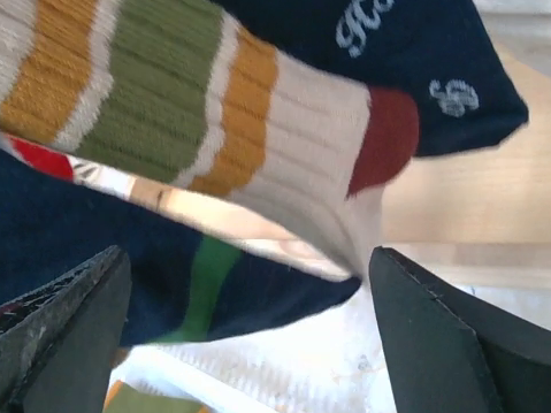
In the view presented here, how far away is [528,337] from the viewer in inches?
3.26

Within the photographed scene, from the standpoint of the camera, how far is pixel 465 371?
0.280ft

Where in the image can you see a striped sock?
(158, 81)

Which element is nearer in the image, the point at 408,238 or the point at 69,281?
the point at 69,281

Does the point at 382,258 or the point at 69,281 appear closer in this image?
the point at 69,281

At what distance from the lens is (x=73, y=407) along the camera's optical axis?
10.3cm

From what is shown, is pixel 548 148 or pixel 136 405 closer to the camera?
pixel 548 148

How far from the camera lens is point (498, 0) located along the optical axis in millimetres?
202

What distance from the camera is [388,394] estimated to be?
38.3cm

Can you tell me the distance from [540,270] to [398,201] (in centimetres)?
14.4

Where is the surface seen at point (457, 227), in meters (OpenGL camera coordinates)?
(0.144, -0.016, -0.397)

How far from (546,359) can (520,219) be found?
33.3 centimetres

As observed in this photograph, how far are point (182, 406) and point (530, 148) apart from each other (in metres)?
0.37

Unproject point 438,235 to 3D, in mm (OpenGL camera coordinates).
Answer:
(131, -23, -403)

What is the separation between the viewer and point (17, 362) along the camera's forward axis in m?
0.08

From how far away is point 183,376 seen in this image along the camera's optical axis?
0.51m

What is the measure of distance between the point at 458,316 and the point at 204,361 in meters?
0.45

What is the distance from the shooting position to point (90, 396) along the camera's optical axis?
0.371 ft
